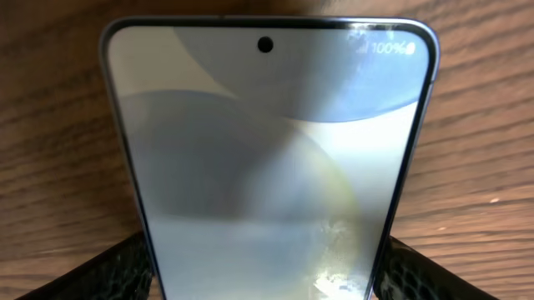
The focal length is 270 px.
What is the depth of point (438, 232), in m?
0.102
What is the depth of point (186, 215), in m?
0.081
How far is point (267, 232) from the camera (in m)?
0.083
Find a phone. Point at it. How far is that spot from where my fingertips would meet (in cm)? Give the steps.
Where the fingertips would meet: at (265, 246), depth: about 9.5 cm
Phone: at (269, 105), depth: about 6.6 cm
Forward = object depth - fingertip depth = 6.6 - 9.5 = -2.9 cm
Right of the fingertips: about 0.1 cm
Down from the fingertips: about -4.5 cm
Distance = sqrt(forward^2 + right^2 + down^2) = sqrt((-2.9)^2 + 0.1^2 + (-4.5)^2) = 5.4 cm
